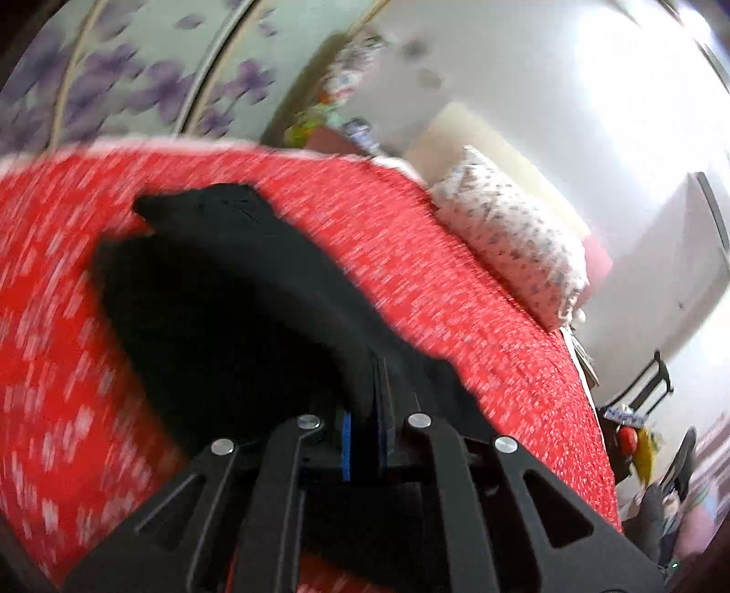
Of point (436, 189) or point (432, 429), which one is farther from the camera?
point (436, 189)

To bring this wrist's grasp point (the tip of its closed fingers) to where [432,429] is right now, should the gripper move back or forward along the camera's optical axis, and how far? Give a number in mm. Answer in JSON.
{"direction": "back", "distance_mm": 59}

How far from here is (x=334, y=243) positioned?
42.0 cm

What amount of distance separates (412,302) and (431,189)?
1100 millimetres

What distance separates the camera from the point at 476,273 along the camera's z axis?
0.832 metres

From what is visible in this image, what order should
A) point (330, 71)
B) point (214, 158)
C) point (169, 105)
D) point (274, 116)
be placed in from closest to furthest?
point (214, 158) → point (169, 105) → point (330, 71) → point (274, 116)

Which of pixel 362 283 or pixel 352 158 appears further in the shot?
pixel 352 158

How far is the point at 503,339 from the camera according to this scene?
0.608 metres

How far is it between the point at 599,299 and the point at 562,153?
1.015 m

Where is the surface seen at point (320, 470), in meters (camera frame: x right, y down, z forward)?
(-0.011, 0.043, 0.059)

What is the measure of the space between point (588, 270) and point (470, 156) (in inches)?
40.92

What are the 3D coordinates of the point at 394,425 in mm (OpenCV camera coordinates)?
(9, 37, 76)

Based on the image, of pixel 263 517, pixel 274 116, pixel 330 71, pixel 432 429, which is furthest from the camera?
pixel 274 116

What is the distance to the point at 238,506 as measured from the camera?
50 millimetres

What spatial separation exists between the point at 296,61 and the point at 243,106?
447 mm

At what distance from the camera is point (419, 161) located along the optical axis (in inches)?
58.75

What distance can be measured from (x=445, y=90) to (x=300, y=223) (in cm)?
165.4

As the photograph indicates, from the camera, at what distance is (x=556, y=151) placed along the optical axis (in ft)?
4.154

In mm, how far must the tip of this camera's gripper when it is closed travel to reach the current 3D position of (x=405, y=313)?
286

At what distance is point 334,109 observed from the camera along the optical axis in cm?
152.2

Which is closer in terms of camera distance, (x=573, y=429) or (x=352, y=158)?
(x=573, y=429)

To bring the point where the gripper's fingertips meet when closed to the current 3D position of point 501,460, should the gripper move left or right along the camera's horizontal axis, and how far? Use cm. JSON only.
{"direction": "right", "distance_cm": 3.5}

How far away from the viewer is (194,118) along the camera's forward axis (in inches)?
40.94

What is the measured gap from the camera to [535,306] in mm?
945

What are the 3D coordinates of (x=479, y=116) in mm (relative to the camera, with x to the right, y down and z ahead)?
(709, -1124, 1354)

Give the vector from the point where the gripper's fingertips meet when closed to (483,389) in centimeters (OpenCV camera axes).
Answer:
(18.5, 10.7, 26.3)

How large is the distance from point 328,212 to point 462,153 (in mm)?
1275
